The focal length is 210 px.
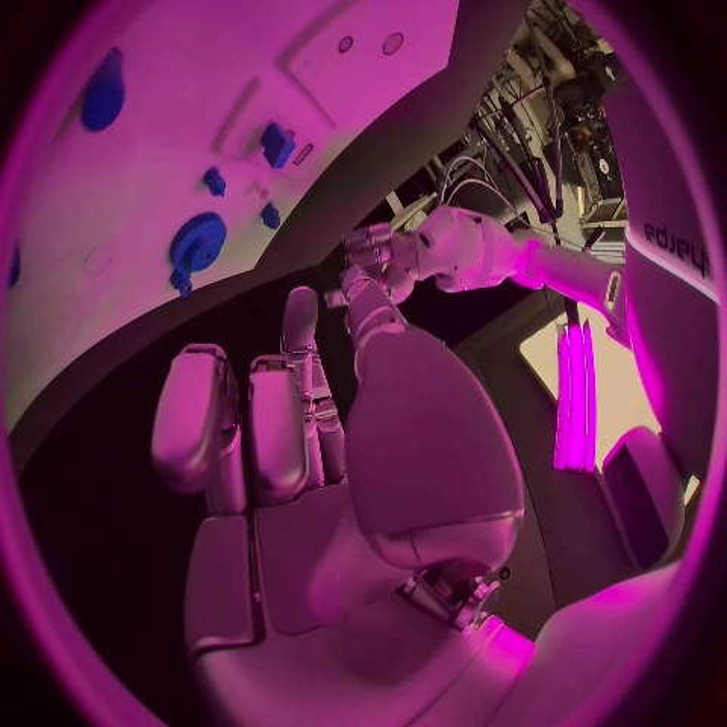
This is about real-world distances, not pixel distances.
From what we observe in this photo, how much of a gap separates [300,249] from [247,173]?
1.078 ft

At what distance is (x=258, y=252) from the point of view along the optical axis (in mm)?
291

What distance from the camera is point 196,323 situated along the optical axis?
29.5cm

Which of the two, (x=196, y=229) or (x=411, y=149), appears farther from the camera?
(x=411, y=149)

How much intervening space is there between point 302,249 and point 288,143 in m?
0.392

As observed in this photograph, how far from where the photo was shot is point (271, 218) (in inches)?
8.35

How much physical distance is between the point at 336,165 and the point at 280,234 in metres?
0.135

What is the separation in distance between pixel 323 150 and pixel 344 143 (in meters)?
0.041

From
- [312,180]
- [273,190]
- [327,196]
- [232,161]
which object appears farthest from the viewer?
[327,196]

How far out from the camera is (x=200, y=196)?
0.389 feet

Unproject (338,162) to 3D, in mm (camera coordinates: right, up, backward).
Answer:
(-27, 229, -237)

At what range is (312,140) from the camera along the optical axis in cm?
15.3

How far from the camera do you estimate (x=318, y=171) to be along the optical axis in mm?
224

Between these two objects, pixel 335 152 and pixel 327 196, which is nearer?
pixel 335 152

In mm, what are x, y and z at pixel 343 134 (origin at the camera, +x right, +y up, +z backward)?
(-17, 213, -179)

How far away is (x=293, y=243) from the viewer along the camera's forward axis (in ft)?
1.283

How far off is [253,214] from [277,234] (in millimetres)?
105

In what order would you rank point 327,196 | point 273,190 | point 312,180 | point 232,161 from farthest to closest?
point 327,196
point 312,180
point 273,190
point 232,161

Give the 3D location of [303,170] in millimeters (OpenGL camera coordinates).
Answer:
(-61, 176, -188)

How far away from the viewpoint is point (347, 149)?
21.9 centimetres

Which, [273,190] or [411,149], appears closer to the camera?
[273,190]

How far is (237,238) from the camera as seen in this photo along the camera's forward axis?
0.703ft

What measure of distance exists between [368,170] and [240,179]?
10.57 inches
